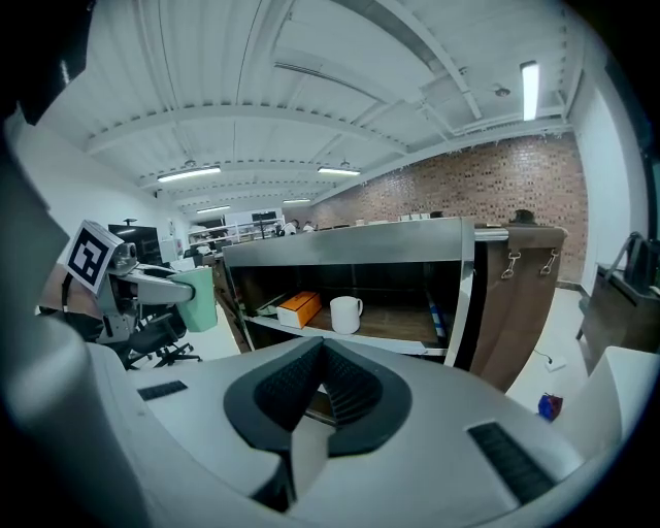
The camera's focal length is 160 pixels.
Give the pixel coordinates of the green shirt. No green shirt in view.
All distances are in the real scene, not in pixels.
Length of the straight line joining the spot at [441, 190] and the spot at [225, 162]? Approximately 450.0 centimetres.
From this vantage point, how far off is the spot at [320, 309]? Approximately 60.0 centimetres.
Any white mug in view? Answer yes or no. Yes.
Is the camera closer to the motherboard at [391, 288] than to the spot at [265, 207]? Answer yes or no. No motherboard in view.
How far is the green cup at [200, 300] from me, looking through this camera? Approximately 18.4 centimetres.
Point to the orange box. [298, 308]
